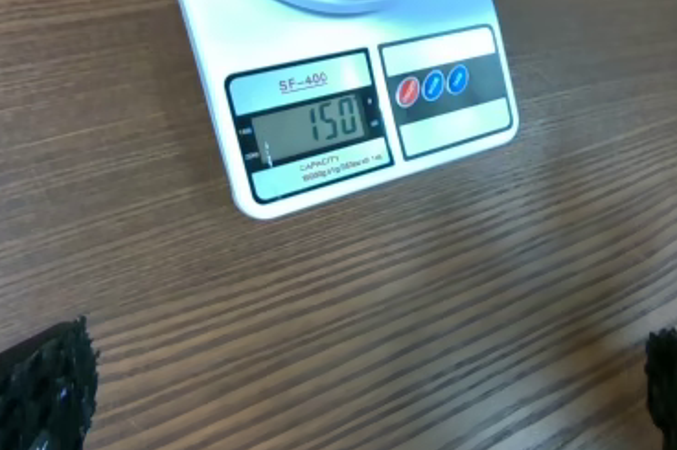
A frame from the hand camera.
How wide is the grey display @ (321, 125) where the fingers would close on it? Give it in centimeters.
2.0 cm.

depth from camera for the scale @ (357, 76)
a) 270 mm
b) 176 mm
a

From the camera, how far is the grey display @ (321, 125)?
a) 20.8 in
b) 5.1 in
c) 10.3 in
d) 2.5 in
c

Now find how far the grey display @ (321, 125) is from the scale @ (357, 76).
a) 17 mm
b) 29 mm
b

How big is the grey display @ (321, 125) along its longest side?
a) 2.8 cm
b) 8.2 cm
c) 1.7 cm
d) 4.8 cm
d

